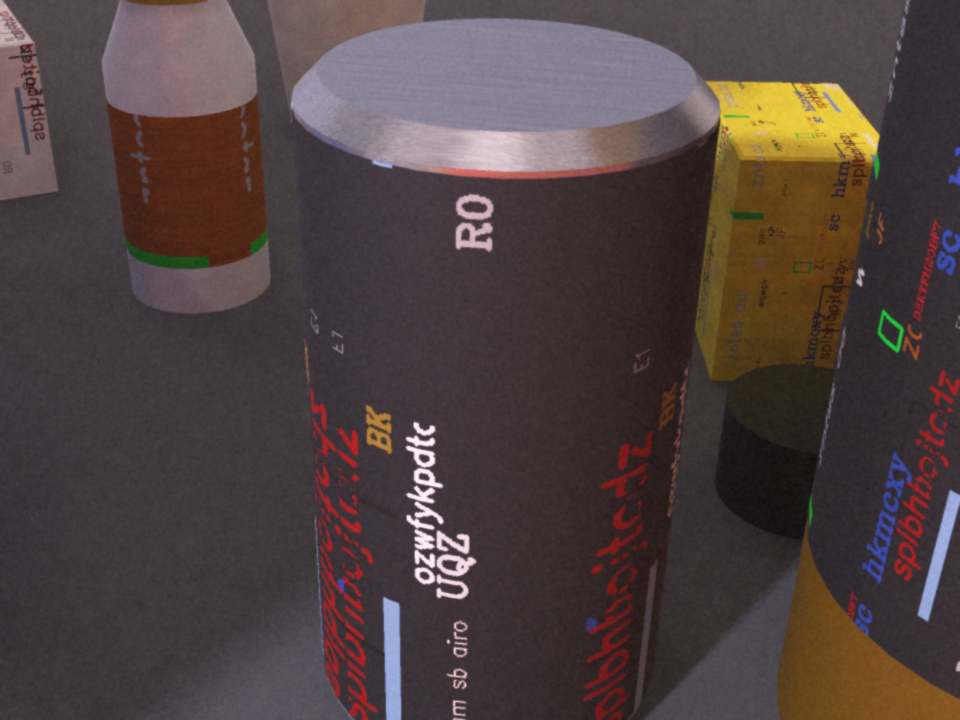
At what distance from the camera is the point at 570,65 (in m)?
0.19

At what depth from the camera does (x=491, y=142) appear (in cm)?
16.4

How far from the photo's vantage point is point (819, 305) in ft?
1.10

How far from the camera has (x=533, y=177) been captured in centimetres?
16.4

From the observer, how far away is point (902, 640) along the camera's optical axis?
0.19 metres

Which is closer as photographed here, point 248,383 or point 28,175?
point 248,383

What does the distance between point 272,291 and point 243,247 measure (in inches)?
0.84

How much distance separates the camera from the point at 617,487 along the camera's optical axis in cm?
19.6

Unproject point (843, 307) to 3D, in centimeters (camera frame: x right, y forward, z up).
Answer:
(9.9, 33.5, 1.4)

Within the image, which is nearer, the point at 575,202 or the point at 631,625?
the point at 575,202

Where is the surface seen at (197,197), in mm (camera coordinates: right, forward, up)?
(-82, 358, 47)

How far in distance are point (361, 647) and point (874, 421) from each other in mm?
95

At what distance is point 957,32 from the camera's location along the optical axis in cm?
16.0

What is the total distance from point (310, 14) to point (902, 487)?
0.34 m

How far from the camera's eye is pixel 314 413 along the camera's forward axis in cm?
20.7

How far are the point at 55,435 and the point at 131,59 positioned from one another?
0.11 meters

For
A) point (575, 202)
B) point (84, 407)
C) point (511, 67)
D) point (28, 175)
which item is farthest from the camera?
point (28, 175)

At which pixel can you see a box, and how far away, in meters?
[782, 225], 0.323 meters
